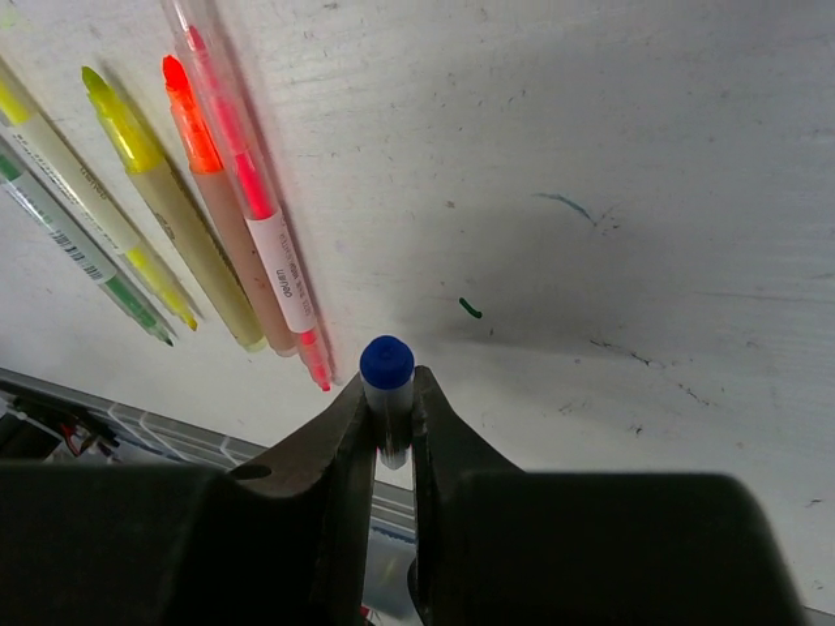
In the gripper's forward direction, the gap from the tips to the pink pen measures 2.9 centimetres.
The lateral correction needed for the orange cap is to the left.
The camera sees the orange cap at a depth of 12.1 centimetres.
